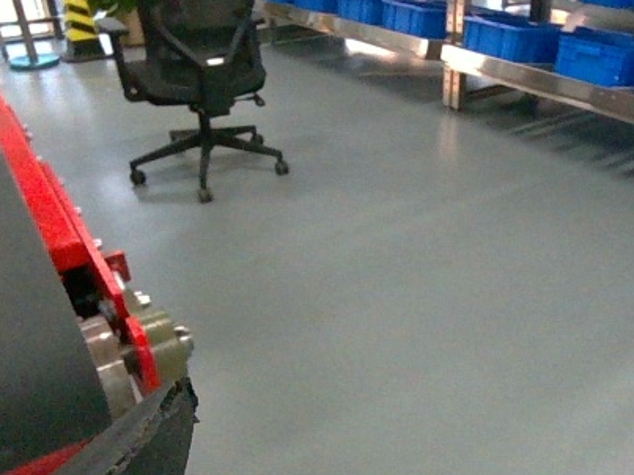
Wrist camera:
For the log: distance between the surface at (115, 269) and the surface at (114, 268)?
0.2 centimeters
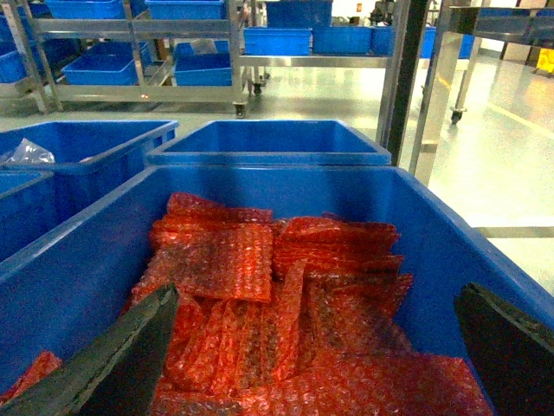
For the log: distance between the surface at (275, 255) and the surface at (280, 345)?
12.9 centimeters
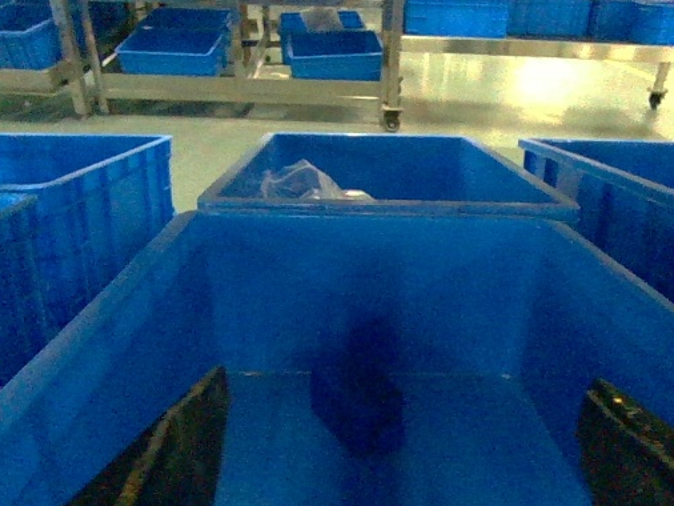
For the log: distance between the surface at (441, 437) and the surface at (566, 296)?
14.7 centimeters
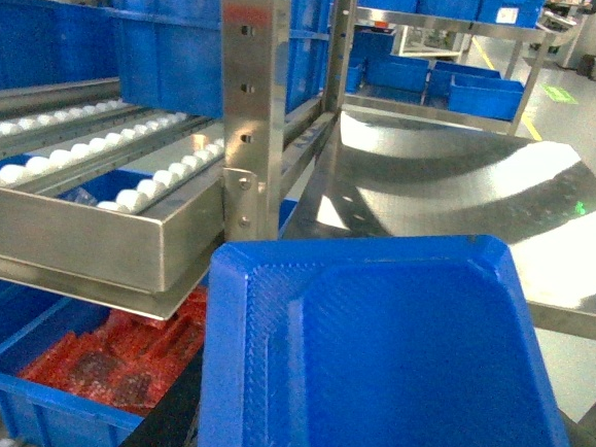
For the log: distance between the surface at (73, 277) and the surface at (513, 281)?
40.0 centimeters
